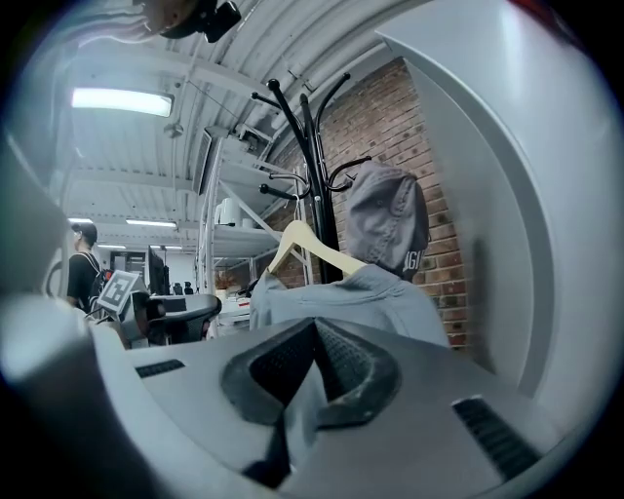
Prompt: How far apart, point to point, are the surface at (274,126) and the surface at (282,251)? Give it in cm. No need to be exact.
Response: Approximately 142 centimeters.

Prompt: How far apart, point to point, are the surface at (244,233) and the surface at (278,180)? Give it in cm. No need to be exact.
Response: Approximately 52 centimeters.

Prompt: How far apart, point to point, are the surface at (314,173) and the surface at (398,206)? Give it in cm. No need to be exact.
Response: Approximately 22 centimeters.

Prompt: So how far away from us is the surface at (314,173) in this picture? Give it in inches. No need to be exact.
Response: Approximately 13 inches.

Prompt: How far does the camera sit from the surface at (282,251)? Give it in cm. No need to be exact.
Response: Approximately 34 centimeters.

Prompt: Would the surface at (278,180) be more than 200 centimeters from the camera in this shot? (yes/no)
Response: No.

